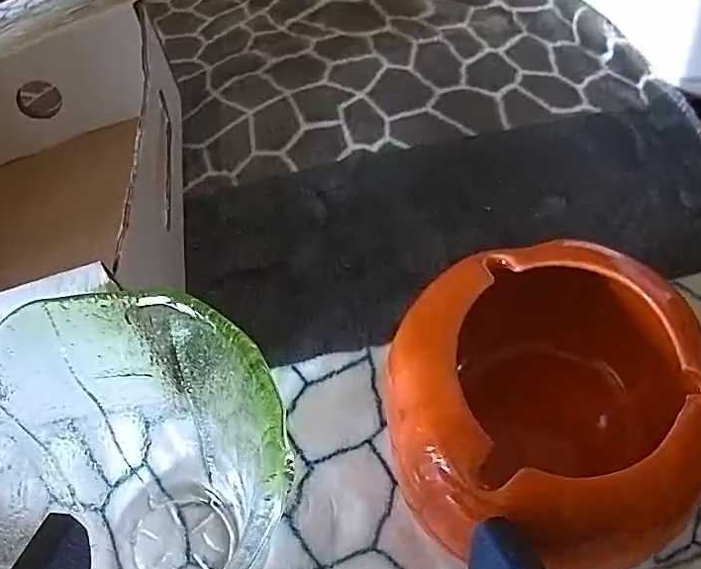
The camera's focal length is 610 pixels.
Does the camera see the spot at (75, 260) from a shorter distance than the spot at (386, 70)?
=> Yes.
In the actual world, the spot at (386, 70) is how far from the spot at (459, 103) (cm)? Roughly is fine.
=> Roughly 4 cm.
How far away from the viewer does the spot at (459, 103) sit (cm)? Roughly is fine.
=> Roughly 28 cm.
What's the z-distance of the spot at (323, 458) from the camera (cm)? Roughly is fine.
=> Roughly 18 cm.
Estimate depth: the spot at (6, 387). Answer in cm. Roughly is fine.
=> Roughly 15 cm.
